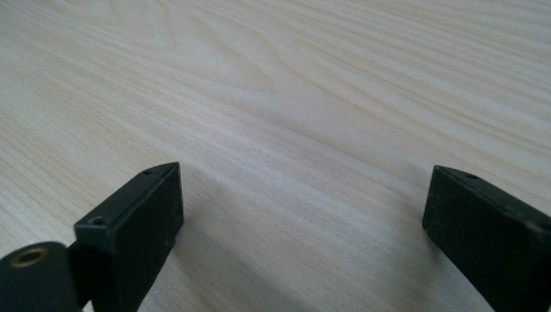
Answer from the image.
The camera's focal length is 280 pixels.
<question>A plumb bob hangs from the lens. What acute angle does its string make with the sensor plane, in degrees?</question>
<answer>62</answer>
